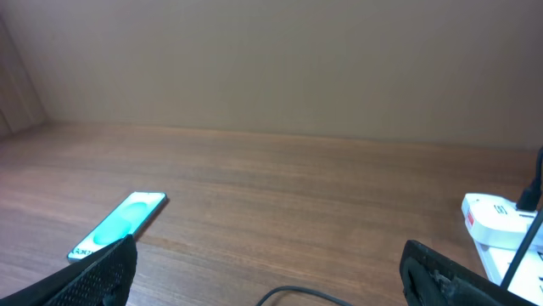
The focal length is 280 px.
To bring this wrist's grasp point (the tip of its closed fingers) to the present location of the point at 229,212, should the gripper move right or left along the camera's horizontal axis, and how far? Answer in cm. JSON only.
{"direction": "left", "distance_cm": 5.9}

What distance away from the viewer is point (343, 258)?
1.059 ft

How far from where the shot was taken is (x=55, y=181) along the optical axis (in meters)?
0.538

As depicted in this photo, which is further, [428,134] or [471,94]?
[428,134]

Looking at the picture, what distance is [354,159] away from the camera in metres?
0.529

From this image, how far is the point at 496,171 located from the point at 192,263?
0.503 meters

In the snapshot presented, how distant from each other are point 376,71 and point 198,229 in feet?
1.425

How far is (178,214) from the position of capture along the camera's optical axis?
41.9 cm

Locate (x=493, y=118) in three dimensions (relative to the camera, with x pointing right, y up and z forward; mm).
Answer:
(420, 63, 509)

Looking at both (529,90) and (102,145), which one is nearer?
(529,90)

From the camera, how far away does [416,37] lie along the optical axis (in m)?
0.490

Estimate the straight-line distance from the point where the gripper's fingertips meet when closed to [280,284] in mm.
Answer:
231

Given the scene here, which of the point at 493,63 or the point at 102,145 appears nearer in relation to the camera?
the point at 493,63

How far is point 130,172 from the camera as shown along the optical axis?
55.1cm

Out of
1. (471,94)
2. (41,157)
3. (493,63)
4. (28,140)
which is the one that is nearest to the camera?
(493,63)

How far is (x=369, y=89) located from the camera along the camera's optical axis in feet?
1.824

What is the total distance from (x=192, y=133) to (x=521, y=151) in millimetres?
702

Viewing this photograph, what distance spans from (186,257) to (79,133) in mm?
640

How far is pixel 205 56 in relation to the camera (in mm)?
636

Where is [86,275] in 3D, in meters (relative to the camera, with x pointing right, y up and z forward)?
(-0.047, -0.032, 0.070)

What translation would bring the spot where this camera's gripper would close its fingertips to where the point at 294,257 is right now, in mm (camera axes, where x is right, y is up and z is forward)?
(31, -92, 234)

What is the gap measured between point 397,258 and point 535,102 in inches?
16.30

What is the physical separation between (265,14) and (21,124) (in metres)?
0.830

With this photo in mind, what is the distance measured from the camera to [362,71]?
0.545 meters

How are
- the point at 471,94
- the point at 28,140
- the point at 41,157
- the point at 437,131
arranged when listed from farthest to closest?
the point at 28,140 > the point at 41,157 > the point at 437,131 > the point at 471,94

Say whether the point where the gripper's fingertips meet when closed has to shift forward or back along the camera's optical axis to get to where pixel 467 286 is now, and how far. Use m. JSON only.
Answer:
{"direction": "back", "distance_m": 0.030}

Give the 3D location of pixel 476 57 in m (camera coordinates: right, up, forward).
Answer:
(0.362, 0.165, 0.475)
